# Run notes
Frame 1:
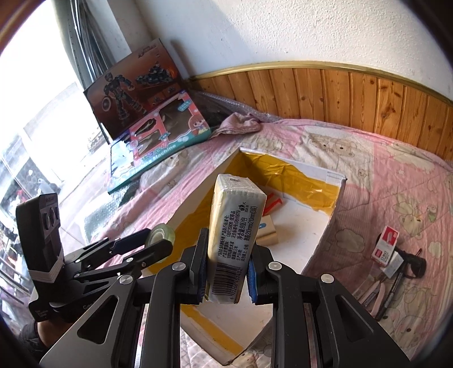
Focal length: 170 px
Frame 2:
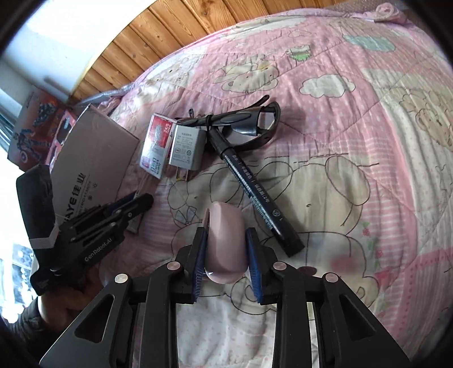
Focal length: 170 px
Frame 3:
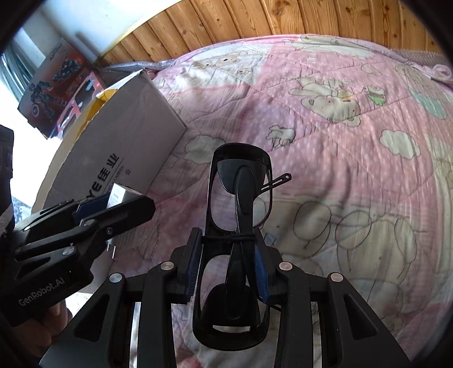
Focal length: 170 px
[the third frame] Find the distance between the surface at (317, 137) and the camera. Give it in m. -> 0.170 m
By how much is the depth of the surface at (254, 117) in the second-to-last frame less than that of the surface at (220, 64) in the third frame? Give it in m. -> 0.201 m
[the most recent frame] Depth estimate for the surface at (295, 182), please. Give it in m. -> 0.158 m
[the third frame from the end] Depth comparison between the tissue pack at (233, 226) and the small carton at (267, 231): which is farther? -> the small carton
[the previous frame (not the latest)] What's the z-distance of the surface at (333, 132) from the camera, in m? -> 0.126 m
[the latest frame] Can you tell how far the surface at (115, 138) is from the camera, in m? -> 0.167 m
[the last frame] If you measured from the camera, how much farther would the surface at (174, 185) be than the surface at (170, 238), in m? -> 0.034 m
